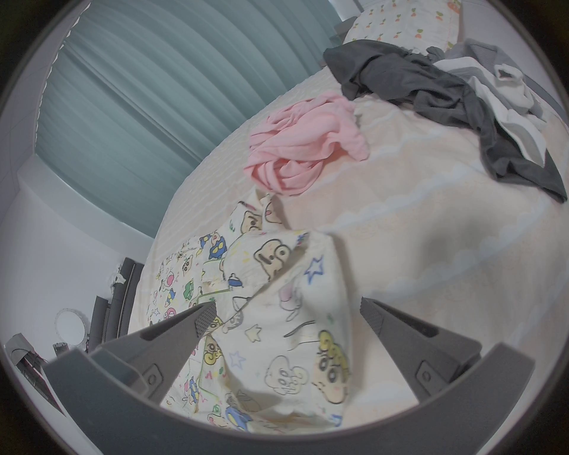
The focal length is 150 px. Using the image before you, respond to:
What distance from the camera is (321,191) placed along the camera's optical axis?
0.20 m

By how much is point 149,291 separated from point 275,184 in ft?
2.15

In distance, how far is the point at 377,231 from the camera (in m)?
0.13

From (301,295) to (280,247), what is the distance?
0.148ft

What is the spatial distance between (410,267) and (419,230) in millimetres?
34

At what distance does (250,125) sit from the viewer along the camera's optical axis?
0.71 m

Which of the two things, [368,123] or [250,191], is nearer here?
[368,123]

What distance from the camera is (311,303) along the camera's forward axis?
115 mm

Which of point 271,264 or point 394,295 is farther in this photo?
point 271,264

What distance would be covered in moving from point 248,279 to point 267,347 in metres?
0.07

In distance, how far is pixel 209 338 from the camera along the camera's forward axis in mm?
173

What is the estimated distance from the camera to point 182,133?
1.04 metres

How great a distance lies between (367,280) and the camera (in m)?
0.11

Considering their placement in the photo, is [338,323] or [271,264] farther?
[271,264]

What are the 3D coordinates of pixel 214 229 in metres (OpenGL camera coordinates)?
(-0.155, -0.004, -0.324)

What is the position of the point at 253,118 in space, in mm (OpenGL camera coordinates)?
(-187, 665, -808)

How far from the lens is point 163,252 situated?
548 millimetres

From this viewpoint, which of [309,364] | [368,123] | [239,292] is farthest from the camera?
[368,123]

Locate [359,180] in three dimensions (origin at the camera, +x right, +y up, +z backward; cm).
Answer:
(8.9, 5.5, -16.6)

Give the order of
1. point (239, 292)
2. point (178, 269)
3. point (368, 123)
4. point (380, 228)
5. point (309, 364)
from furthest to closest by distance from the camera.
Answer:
point (178, 269)
point (368, 123)
point (239, 292)
point (380, 228)
point (309, 364)

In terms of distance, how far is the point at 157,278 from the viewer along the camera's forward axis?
43.9 centimetres

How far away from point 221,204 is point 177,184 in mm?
1462

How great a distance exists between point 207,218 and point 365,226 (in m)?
0.38
